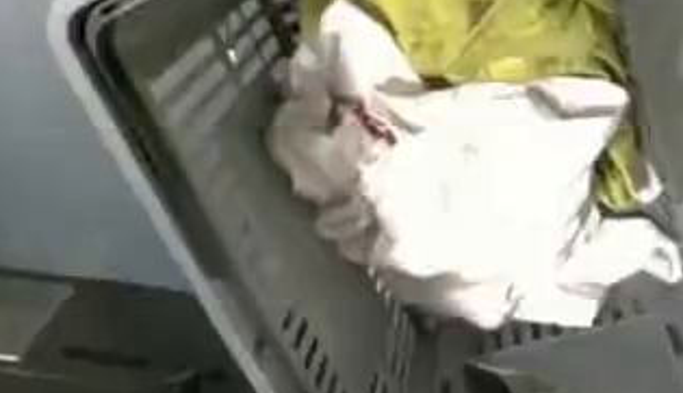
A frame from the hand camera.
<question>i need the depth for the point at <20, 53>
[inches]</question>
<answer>22.7 in</answer>
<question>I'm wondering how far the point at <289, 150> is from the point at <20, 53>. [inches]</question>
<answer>10.2 in</answer>
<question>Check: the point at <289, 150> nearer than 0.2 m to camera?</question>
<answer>no</answer>
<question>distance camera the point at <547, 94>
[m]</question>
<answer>0.472 m</answer>
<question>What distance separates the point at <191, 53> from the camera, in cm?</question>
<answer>41.0 cm</answer>
